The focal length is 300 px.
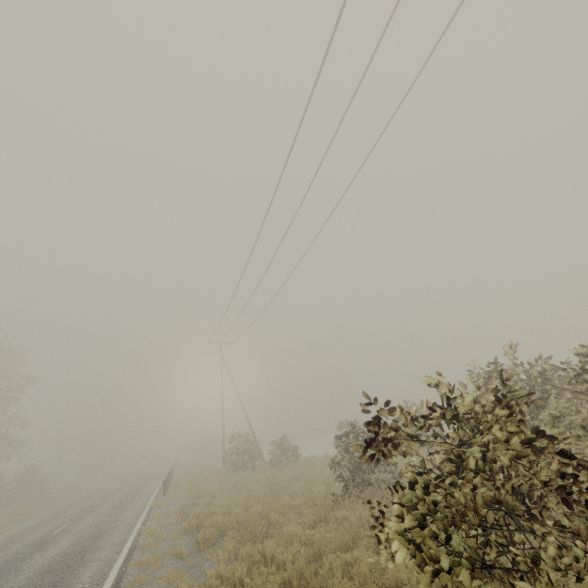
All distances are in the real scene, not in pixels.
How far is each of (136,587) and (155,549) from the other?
277 cm

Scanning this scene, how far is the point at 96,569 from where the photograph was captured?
8187 millimetres

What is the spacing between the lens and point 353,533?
743cm

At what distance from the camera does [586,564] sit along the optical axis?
9.18 feet

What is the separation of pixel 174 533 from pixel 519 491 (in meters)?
11.4

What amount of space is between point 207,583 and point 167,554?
3.65 m

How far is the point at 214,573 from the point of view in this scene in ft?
21.4

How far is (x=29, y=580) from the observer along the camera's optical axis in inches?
317

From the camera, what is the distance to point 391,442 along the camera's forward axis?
361cm

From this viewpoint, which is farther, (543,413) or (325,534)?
(325,534)

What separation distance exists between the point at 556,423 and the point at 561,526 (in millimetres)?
3981

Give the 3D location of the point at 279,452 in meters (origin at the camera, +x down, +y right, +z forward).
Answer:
(11.37, -0.99, 21.04)

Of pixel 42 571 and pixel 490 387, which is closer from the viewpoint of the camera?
pixel 490 387

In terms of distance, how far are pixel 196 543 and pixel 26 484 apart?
1363 inches

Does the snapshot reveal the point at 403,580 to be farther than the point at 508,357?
No

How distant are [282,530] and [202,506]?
263 inches

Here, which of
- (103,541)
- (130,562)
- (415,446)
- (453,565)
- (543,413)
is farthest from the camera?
(103,541)

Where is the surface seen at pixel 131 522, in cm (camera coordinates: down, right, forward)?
(1011, -713, 1302)

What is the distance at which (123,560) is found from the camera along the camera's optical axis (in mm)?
8677

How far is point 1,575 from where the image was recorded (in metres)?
8.92

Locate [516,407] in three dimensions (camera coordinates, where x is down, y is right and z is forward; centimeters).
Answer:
(143, 274, 369)

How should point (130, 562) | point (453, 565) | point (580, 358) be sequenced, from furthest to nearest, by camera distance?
point (130, 562) → point (580, 358) → point (453, 565)
